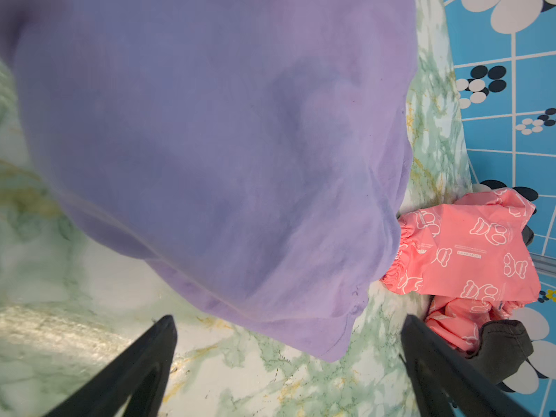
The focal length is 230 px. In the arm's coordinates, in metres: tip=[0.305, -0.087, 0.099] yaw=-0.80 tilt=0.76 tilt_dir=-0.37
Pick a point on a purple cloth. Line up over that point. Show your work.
Purple cloth: at (214, 119)
Where the gripper would land: (245, 296)
Error right in the picture ≈ -0.008 m
Error up in the picture ≈ 0.079 m
Picture right, in the arm's axes = (cos(yaw), sin(yaw)) = (cos(-0.80), sin(-0.80)) = (0.697, -0.717)
Picture up, in the arm's axes = (-sin(yaw), cos(yaw)) = (0.717, 0.697)
Move = error right * picture right + error up * picture up = -0.008 * (0.697, -0.717) + 0.079 * (0.717, 0.697) = (0.051, 0.061) m
Target = tip + move = (0.305, -0.087) + (0.051, 0.061) = (0.356, -0.026) m
Length of the move = sqrt(0.051^2 + 0.061^2) = 0.080 m
Lined up before moving (within 0.02 m)? 0.080 >= 0.02, so no
